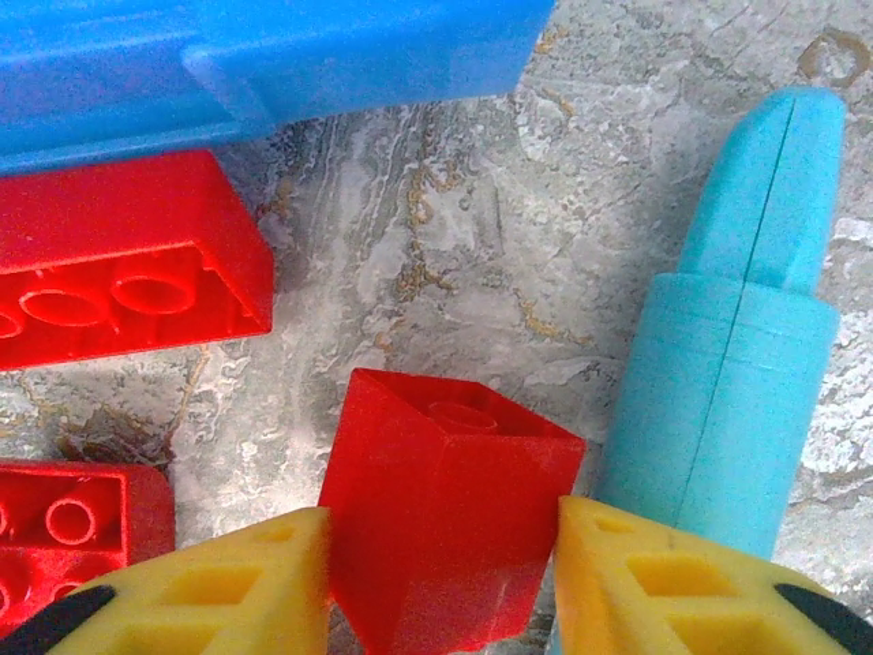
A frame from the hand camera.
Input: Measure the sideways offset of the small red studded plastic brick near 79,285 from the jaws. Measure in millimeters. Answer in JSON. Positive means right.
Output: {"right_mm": -62}
